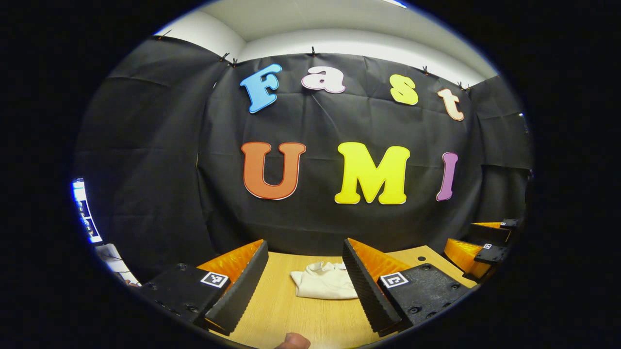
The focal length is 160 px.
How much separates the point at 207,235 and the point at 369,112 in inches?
41.46

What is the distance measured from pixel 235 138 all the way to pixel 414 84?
0.98m

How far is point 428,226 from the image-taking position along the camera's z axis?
0.60 meters

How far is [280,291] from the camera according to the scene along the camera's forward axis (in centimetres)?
37.2

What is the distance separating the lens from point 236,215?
2.097ft

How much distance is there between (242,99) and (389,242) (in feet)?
3.48

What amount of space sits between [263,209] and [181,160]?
0.47 metres

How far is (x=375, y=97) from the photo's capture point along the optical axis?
57.4 cm

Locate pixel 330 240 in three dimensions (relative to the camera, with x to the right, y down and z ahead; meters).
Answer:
(0.094, 0.318, 0.628)

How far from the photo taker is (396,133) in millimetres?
583

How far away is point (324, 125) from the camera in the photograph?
0.60m

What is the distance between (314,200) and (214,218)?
516mm

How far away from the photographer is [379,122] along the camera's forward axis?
58.4 cm

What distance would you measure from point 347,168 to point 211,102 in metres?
0.80

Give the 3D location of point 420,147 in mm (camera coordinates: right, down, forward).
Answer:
(522, -155, 579)

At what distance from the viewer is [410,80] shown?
55.1cm

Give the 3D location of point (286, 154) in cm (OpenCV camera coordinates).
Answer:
(-9.3, -10.4, 62.1)

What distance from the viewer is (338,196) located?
2.008ft
